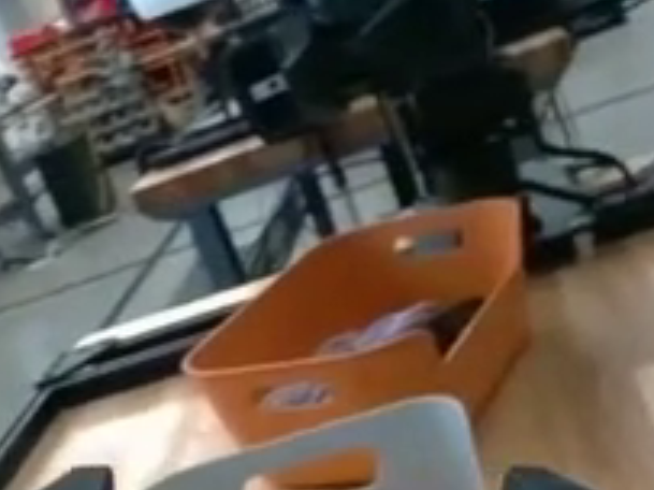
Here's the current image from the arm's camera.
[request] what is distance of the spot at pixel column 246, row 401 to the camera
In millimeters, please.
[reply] 535 mm
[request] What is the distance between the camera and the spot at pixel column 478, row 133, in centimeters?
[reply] 72.6 cm
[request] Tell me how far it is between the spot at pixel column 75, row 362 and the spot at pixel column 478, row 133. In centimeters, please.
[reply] 38.2 cm
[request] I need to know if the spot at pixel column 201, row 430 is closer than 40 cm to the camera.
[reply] no
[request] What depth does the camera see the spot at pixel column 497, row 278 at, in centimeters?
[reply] 64.6 cm
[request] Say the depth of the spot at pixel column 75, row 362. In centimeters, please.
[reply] 86.2 cm
